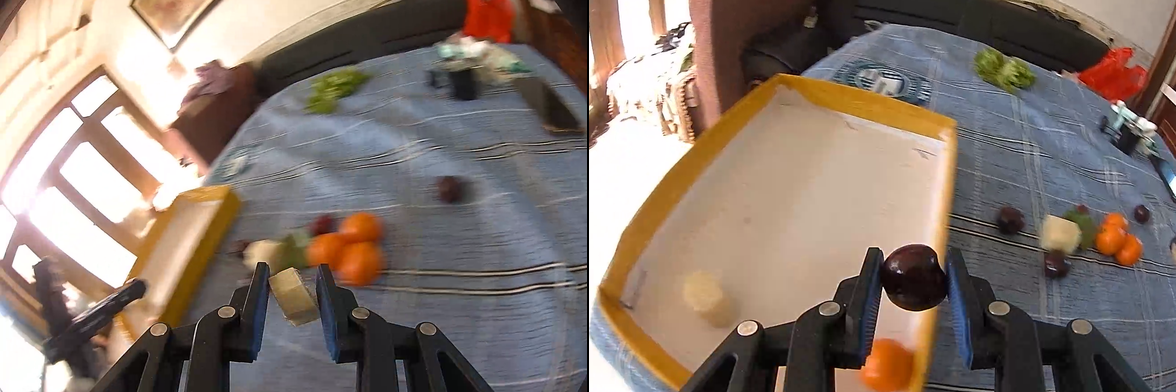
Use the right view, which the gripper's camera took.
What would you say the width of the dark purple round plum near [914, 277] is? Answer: 25 millimetres
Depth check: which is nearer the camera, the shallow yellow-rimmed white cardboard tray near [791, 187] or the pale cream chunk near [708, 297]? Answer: the pale cream chunk
